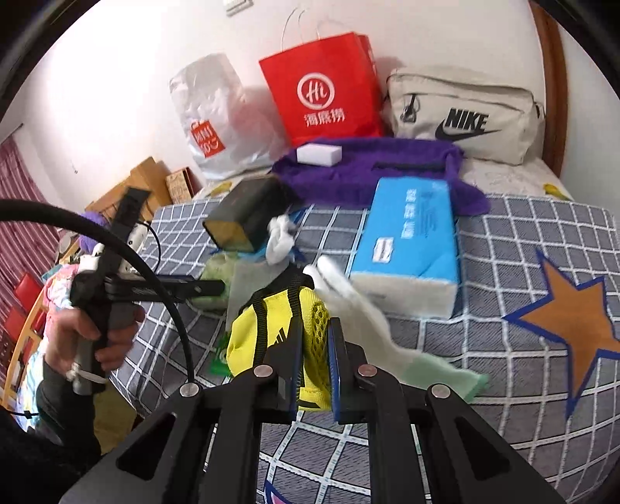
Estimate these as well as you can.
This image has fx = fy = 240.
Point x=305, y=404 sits 114 mm from the camera.
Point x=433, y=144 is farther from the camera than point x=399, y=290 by 194 mm.
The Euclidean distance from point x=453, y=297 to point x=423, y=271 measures 36 mm.
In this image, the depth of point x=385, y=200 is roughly 241 mm.
